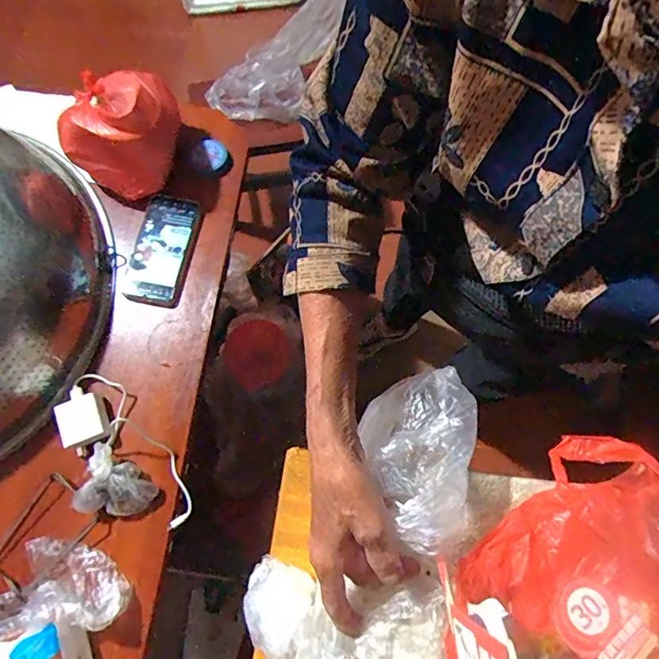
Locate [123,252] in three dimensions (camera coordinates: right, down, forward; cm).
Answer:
(-30.8, -11.6, 71.3)

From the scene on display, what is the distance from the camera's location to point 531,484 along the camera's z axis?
42.1 centimetres

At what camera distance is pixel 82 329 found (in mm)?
677

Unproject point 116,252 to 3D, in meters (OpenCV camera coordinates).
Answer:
(-0.319, -0.116, 0.715)

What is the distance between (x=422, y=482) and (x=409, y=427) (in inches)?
2.06

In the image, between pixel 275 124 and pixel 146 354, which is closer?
pixel 146 354

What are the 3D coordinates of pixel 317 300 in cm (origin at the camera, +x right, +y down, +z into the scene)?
(-0.9, -2.2, 36.7)

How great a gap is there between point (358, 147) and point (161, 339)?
0.437m

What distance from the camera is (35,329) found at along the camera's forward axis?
61.0 cm

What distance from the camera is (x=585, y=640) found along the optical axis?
36.9 cm

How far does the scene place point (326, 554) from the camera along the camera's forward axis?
1.115 feet

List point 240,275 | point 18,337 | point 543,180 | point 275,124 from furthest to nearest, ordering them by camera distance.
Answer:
1. point 240,275
2. point 275,124
3. point 18,337
4. point 543,180

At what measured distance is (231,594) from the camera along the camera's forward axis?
3.518ft

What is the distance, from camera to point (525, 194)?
0.862ft

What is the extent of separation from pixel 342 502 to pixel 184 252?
491 millimetres

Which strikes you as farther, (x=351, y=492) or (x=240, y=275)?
(x=240, y=275)

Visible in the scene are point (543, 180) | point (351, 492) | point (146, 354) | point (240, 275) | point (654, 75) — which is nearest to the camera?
point (654, 75)

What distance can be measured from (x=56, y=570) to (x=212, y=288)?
1.359ft

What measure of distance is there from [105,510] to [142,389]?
0.517 ft

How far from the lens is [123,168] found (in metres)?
0.675

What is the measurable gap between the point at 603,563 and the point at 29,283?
0.692 m

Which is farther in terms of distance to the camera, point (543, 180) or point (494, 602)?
point (494, 602)

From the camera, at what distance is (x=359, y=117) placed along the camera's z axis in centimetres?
32.1
